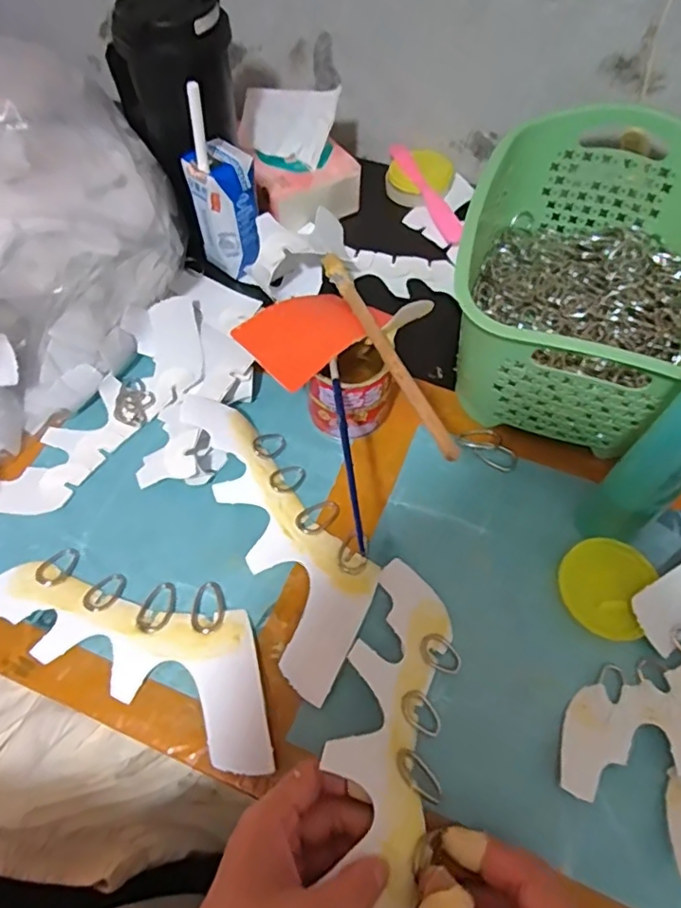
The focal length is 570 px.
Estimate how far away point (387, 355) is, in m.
0.375
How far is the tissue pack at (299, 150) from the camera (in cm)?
55.4
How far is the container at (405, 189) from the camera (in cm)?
59.8
